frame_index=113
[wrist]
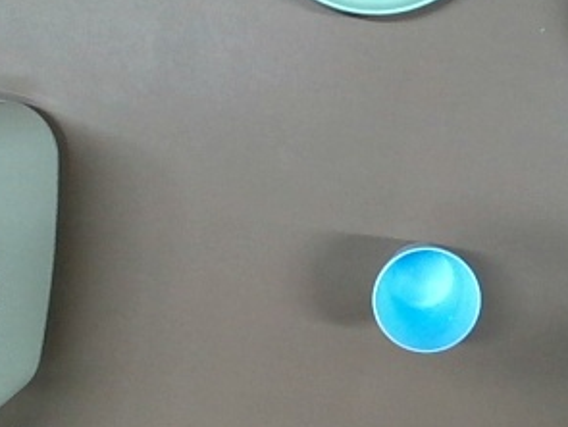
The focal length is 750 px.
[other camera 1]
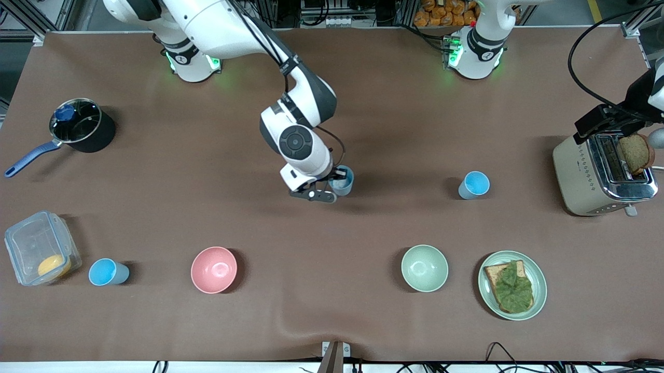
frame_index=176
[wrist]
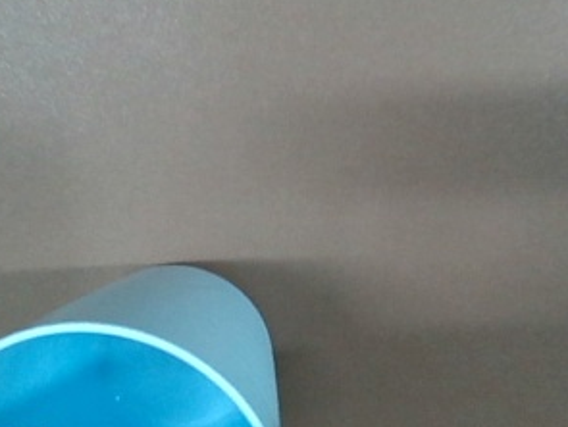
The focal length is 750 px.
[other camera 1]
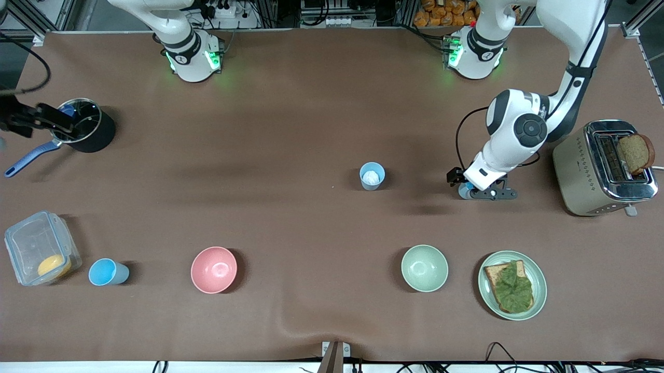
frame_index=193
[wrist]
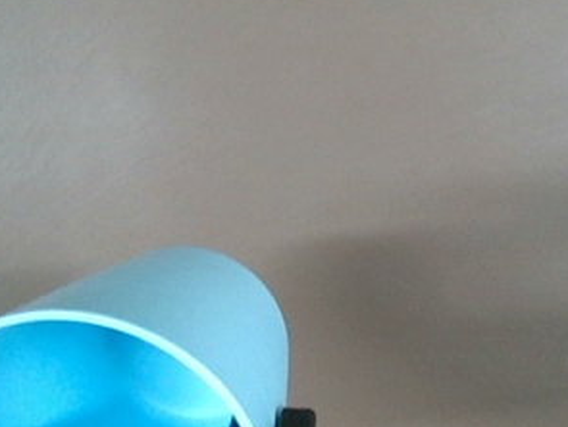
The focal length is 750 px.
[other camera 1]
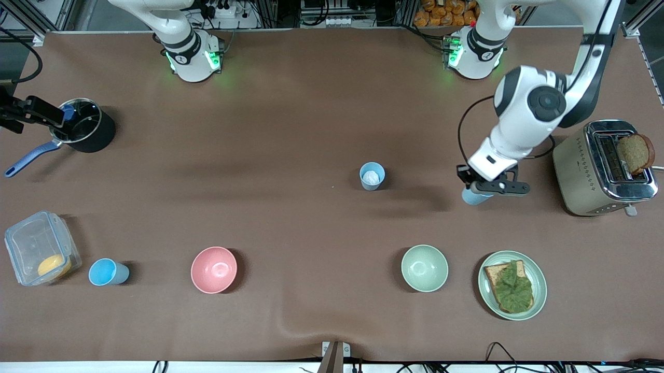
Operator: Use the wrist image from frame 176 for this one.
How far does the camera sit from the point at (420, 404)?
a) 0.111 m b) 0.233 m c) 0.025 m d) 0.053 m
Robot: b)
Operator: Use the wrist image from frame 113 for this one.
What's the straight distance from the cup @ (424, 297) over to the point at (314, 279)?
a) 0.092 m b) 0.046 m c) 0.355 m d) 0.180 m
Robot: a)
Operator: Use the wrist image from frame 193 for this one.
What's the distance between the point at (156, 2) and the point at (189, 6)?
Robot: 0.015 m
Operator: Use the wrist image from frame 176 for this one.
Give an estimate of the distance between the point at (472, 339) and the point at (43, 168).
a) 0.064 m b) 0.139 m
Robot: b)
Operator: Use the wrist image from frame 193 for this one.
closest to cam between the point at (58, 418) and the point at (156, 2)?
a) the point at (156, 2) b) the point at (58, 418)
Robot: b)
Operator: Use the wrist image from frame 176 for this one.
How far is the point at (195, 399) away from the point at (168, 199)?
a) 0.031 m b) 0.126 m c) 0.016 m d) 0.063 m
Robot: d)
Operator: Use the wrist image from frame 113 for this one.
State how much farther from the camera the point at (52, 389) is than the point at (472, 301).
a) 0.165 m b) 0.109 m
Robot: b)
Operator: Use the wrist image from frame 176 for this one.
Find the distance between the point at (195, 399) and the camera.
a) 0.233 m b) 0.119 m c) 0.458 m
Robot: a)
